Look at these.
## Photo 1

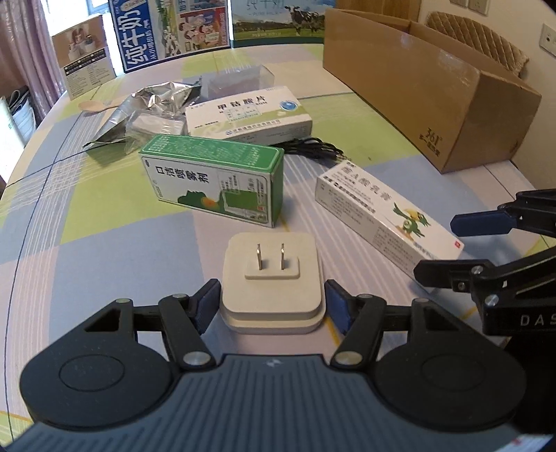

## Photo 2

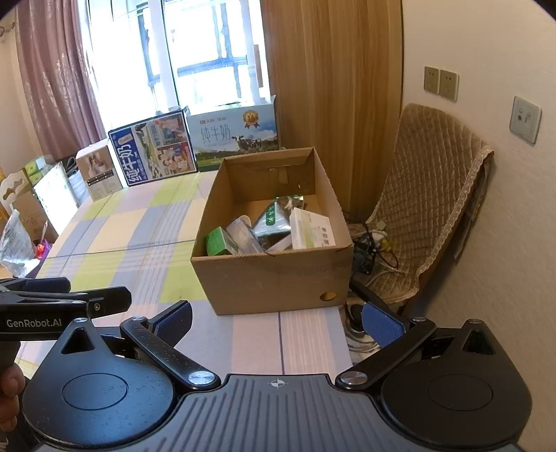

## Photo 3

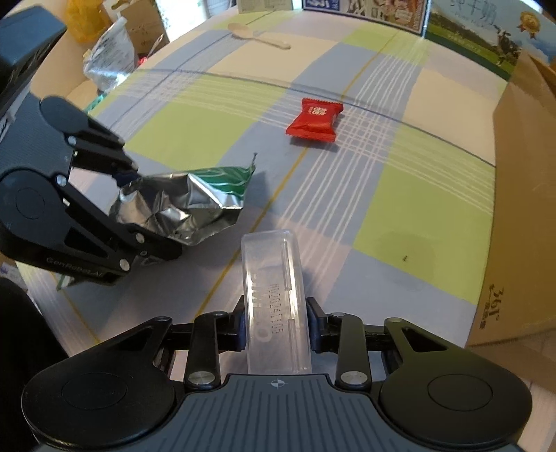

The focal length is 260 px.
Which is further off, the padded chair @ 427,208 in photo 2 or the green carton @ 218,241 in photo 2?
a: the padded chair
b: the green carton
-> a: the padded chair
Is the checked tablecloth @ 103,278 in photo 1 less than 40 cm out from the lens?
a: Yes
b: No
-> a: Yes
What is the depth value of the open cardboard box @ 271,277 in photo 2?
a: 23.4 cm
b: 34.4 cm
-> b: 34.4 cm
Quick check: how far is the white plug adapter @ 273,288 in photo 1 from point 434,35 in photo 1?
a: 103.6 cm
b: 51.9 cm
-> b: 51.9 cm
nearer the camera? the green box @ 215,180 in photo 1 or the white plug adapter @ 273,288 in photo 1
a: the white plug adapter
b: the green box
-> a: the white plug adapter
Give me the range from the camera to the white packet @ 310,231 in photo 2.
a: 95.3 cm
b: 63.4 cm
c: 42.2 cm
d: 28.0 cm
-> c: 42.2 cm
